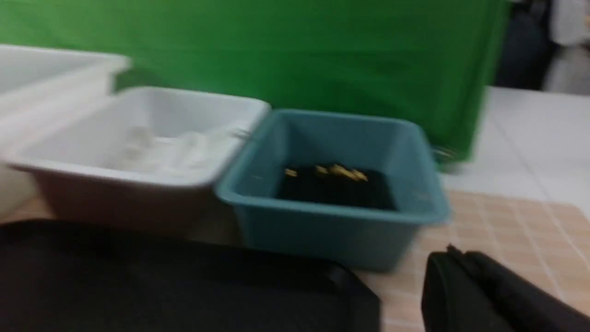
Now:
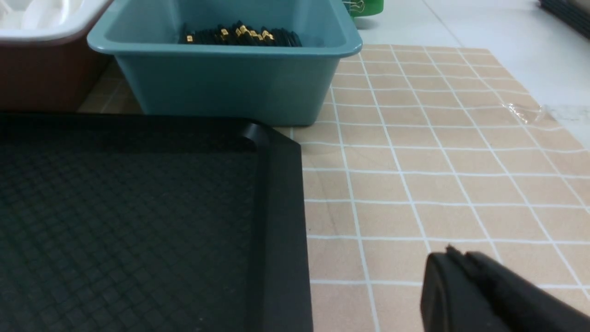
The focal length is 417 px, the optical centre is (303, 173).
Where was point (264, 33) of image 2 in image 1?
[358, 174]
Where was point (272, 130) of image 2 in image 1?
[353, 277]
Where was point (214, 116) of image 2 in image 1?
[305, 255]
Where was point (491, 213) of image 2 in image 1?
out of view
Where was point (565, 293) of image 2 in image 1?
out of view
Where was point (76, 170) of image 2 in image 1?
[187, 296]
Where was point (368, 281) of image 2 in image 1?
out of view
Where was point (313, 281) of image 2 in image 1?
out of view
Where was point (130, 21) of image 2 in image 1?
[248, 168]
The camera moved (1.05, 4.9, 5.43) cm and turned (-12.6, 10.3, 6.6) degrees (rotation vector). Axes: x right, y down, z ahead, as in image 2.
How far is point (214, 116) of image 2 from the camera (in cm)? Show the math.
In image 1: (305, 255)
Lens distortion: small
With the camera's turn undone = (305, 255) rotated by (12.6, -10.3, -6.6) degrees = (234, 166)
Disparity in y = 166 − 116 = 50 px
Pixels from centre = 166 − 173 = -7 px
Depth = (focal length × move down − pixels from centre × move ahead) ÷ disparity = (417 × 4.9 − (-7) × 5.43) ÷ 50 = (2043.3 − (-38.01)) ÷ 50 = 2081.31 ÷ 50 = 41.6 cm
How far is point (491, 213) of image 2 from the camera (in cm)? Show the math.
In image 1: out of view, so can't triangulate
Depth by eye ≈ 35.0 cm
